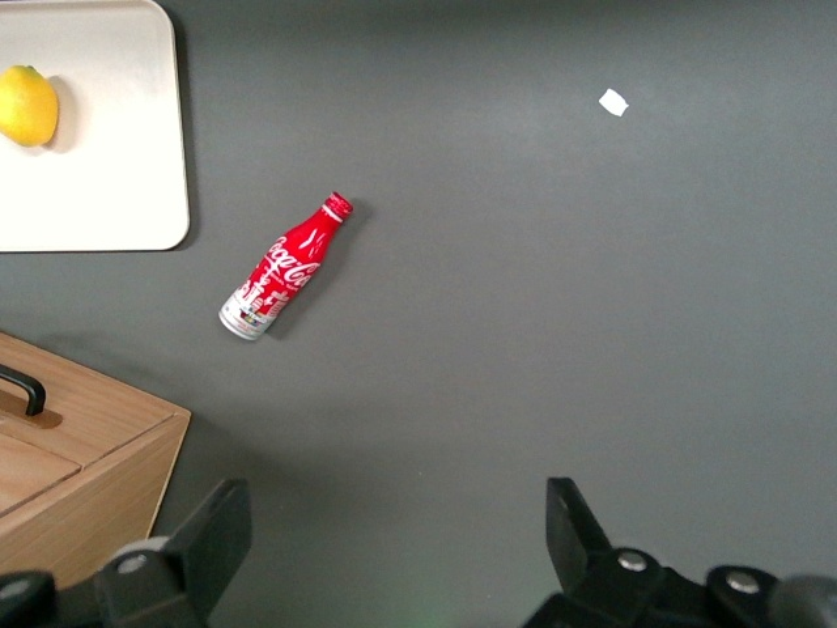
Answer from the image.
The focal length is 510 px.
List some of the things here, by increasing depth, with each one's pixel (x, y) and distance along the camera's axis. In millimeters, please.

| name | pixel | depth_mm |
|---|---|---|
| wooden box | [83, 479] | 421 |
| red Coca-Cola bottle | [292, 261] | 519 |
| yellow lemon | [29, 107] | 524 |
| small white paper piece | [611, 100] | 533 |
| white tray | [111, 175] | 570 |

